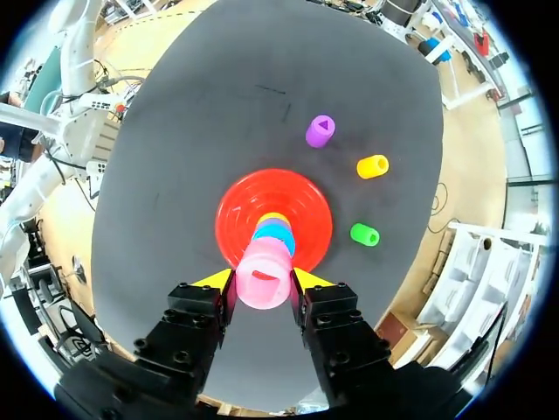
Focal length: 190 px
Need depth of point (294, 199) from the camera. The depth of point (294, 199) is 10 inches.
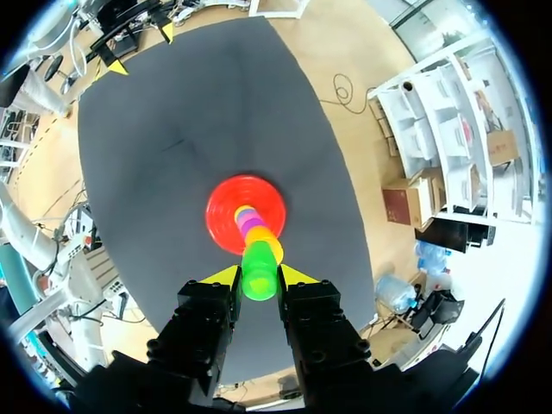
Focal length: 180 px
Need depth of point (398, 276) from the camera. The depth of point (398, 276) is 57 inches.
